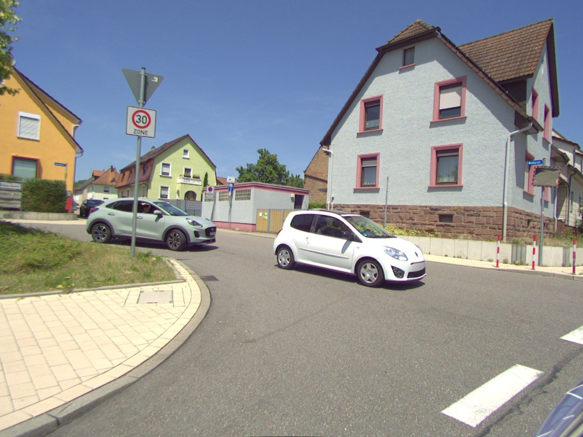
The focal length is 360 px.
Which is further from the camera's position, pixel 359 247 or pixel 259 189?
pixel 259 189

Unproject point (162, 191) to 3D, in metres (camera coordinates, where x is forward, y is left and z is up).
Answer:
(45.83, 16.43, 3.27)

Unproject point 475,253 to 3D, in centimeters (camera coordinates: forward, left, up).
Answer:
(1381, -697, -126)

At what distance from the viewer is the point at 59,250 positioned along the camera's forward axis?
7.35 m

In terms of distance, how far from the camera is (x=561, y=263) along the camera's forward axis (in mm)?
12893

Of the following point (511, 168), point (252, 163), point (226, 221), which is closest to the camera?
point (511, 168)

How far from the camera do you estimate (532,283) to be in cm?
872

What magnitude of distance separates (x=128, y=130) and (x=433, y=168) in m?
12.9

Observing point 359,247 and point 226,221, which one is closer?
point 359,247

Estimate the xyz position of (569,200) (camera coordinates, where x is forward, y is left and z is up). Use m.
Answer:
(23.09, -17.56, 1.09)

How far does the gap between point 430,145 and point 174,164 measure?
37300 millimetres

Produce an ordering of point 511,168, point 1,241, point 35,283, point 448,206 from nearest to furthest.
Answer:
point 35,283 → point 1,241 → point 511,168 → point 448,206

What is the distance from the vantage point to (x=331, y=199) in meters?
19.9

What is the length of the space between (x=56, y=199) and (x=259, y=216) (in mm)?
11744

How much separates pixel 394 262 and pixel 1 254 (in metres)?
7.35

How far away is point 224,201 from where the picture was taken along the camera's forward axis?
2795 cm

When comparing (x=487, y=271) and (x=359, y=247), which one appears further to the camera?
(x=487, y=271)

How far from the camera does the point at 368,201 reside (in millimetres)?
18302

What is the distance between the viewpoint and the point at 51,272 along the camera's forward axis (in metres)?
6.15

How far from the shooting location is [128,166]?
54634mm

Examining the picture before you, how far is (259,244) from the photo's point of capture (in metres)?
14.4

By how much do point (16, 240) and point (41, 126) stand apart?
20.3 metres

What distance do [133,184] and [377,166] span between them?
4125 centimetres
